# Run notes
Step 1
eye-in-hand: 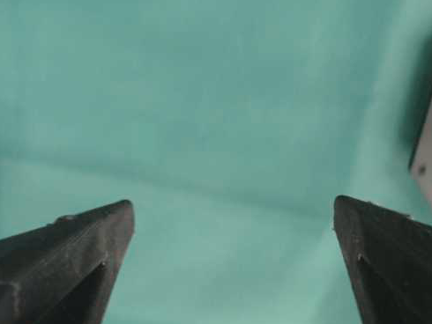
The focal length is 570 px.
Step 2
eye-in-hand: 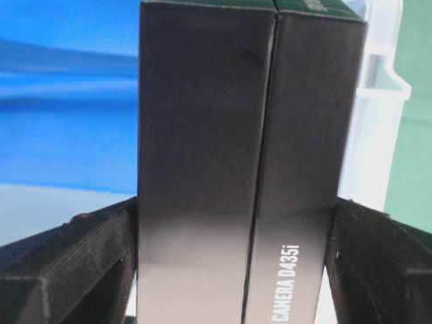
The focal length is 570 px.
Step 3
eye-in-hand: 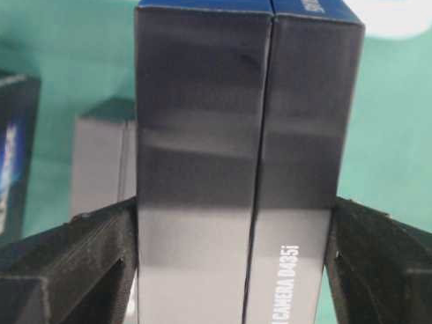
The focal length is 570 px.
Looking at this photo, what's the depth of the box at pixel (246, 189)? It's about 13.1 centimeters away.
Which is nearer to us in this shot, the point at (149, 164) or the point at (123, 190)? Pretty sure it's the point at (149, 164).
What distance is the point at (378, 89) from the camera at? I'd estimate 43.3 centimeters.
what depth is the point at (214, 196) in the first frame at Around 40.8 centimeters.
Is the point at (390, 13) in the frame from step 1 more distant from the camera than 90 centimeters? nope
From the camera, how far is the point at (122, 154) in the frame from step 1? Maybe 40.5 centimeters.
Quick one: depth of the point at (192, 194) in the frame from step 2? Somewhere near 13.7 centimeters.
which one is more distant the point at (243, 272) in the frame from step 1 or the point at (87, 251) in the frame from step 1 The point at (243, 272) in the frame from step 1 is the more distant one.
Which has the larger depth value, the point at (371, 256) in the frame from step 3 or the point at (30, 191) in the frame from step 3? The point at (30, 191) in the frame from step 3.
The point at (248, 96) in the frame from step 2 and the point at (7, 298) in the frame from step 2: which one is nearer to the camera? The point at (7, 298) in the frame from step 2.
